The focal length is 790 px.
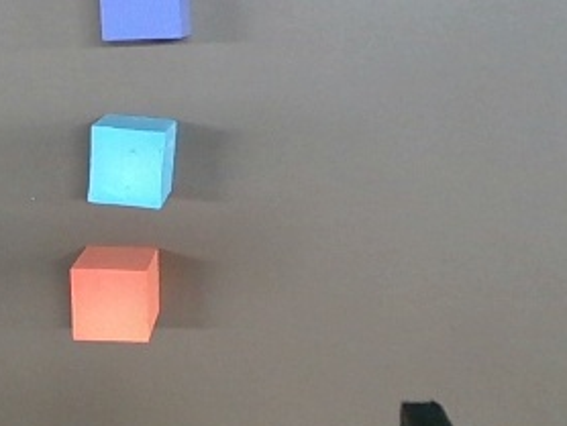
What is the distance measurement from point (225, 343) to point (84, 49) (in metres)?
0.279

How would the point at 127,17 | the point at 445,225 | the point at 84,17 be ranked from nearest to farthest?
1. the point at 127,17
2. the point at 84,17
3. the point at 445,225

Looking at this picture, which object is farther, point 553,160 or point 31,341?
point 31,341

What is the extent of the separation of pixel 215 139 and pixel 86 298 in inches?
6.47

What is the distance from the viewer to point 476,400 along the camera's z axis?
27.84 inches

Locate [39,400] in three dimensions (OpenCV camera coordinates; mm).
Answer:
(-221, 169, 717)

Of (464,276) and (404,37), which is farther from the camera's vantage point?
(464,276)

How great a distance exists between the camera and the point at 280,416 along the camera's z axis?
716 millimetres

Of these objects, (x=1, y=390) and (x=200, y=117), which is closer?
(x=200, y=117)

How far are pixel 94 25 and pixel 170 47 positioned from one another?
6.5 cm

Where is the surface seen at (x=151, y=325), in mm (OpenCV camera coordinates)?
(-108, 90, 647)

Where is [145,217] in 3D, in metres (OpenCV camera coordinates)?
(-0.118, 0.003, 0.668)

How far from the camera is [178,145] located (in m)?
0.651

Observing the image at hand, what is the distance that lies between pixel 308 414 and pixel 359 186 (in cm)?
21.0

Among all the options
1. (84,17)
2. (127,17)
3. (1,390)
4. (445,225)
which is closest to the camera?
(127,17)

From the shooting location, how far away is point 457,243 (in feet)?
2.195

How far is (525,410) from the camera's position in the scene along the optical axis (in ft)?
2.325

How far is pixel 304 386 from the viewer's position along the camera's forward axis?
707mm

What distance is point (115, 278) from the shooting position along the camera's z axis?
623mm

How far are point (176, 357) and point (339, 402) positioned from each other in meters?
0.147

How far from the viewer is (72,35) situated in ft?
2.054

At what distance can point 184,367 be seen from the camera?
2.314ft

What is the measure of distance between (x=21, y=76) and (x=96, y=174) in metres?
0.117
